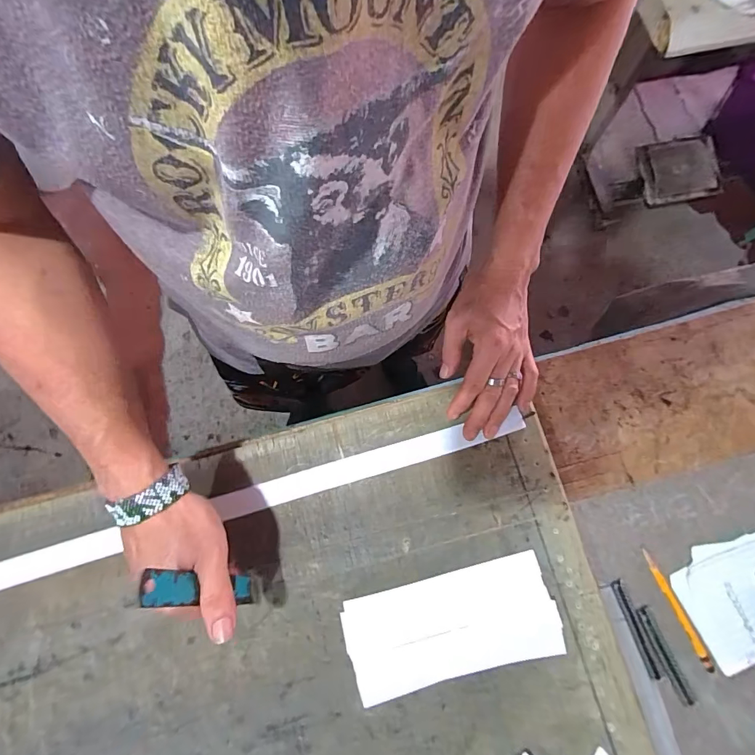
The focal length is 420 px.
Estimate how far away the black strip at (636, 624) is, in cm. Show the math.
Edges: (615, 580), (658, 680)
Actual size parallel to the image plane ≈ 10.7 cm
Size in the image = sqrt((658 - 615)^2 + (680 - 580)^2) = 109 px
Distance from the camera = focal length * actual size / size in the image = 420 * 10.7 / 109 = 41.2 cm
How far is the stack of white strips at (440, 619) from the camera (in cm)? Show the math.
Edges: (349, 657), (553, 599)
Actual size parallel to the image plane ≈ 20.2 cm
Size in the image = sqrt((553 - 349)^2 + (657 - 599)^2) = 212 px
Distance from the camera = focal length * actual size / size in the image = 420 * 20.2 / 212 = 40.0 cm
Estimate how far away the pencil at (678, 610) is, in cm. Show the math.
Edges: (644, 548), (713, 672)
Actual size parallel to the image plane ≈ 14.0 cm
Size in the image = sqrt((713 - 644)^2 + (672 - 548)^2) = 142 px
Distance from the camera = focal length * actual size / size in the image = 420 * 14.0 / 142 = 41.4 cm
